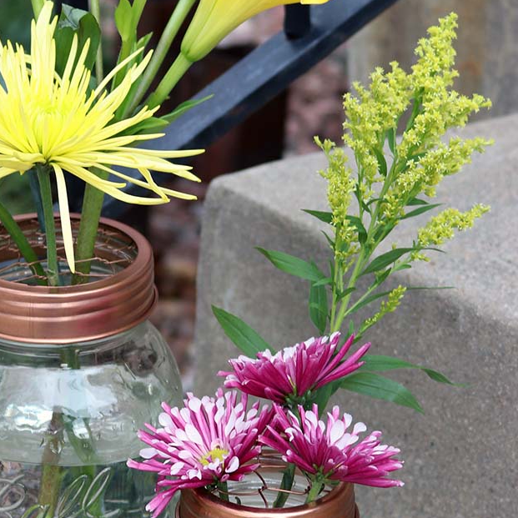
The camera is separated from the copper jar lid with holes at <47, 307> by 89.7 centimetres.
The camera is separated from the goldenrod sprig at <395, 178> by 88.9 centimetres.
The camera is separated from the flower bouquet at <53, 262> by 91.1 centimetres.
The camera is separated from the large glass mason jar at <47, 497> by 94.1 centimetres.
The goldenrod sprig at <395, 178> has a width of 7.5 centimetres.
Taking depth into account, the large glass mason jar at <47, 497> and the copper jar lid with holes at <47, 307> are 9.6 centimetres apart.
